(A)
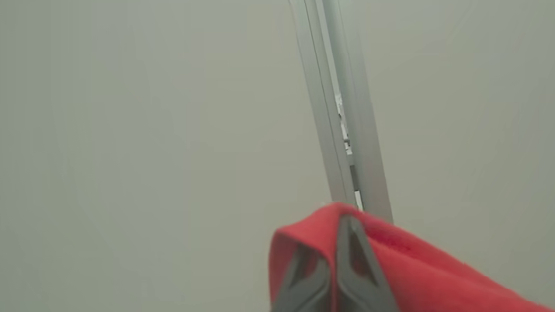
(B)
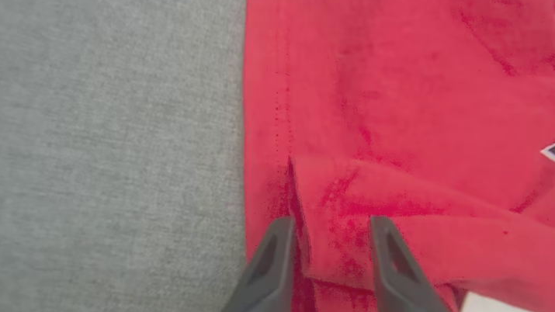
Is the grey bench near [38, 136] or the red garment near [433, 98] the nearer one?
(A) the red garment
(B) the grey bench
(B) the grey bench
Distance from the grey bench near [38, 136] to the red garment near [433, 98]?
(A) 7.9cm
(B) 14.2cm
(B) 14.2cm
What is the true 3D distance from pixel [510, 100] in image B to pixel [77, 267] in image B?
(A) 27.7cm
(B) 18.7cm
(B) 18.7cm
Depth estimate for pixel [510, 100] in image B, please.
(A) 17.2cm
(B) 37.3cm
(A) 17.2cm
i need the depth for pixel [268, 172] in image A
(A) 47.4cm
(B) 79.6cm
(A) 47.4cm
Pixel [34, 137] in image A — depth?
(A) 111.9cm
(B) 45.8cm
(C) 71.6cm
(B) 45.8cm
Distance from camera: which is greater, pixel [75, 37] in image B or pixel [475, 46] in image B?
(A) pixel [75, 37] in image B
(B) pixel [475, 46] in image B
(B) pixel [475, 46] in image B
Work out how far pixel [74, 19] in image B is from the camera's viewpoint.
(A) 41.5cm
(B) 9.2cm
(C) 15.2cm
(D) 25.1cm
(C) 15.2cm
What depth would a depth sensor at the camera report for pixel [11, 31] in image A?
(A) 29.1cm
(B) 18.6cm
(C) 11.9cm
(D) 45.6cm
(D) 45.6cm
